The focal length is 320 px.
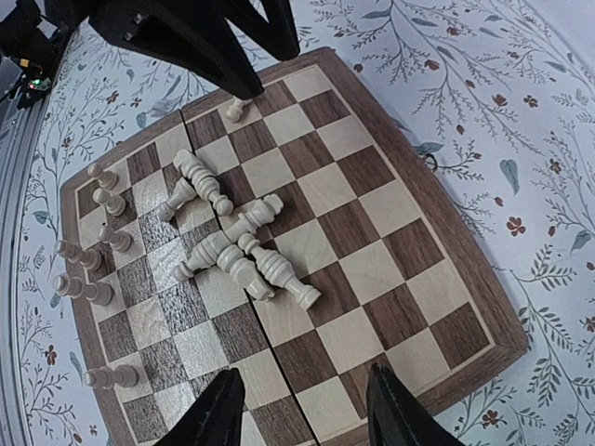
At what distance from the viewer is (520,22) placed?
0.28m

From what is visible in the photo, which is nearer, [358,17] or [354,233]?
[354,233]

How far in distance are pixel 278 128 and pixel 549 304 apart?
0.802 ft

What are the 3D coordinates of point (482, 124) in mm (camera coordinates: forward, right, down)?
(236, 159, -84)

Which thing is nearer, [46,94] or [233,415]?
[233,415]

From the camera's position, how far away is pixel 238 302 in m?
0.19

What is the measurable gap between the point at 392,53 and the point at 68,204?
339 millimetres

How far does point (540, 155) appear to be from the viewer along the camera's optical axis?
0.22 meters

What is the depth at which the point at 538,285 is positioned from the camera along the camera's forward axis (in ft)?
0.61

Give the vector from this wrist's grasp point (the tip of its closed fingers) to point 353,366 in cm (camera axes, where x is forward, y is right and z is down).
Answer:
(7.2, 3.0, 3.0)

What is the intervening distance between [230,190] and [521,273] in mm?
219

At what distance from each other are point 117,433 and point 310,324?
16.2 centimetres

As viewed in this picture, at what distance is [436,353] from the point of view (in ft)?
0.53

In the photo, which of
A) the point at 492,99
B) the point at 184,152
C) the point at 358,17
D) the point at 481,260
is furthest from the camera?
the point at 358,17

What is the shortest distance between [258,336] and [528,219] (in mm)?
216

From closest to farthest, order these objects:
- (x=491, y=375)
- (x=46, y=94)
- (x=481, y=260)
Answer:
(x=491, y=375) < (x=481, y=260) < (x=46, y=94)

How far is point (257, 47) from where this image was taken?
0.30 meters

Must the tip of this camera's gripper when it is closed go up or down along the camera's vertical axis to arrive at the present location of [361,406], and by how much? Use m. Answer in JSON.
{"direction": "down", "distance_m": 0.053}

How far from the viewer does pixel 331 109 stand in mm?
228

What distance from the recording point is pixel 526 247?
19.6 centimetres

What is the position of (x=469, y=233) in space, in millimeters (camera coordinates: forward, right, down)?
(183, 109, 8)

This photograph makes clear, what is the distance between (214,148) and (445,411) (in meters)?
0.25

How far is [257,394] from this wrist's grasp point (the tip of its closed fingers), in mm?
91

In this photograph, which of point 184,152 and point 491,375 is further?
point 184,152

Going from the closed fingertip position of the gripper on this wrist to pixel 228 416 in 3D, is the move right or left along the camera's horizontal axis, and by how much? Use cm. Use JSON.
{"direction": "left", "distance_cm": 2.2}

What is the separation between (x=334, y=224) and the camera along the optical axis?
0.20m

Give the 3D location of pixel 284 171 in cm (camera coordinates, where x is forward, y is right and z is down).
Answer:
(21.4, -1.0, -3.4)
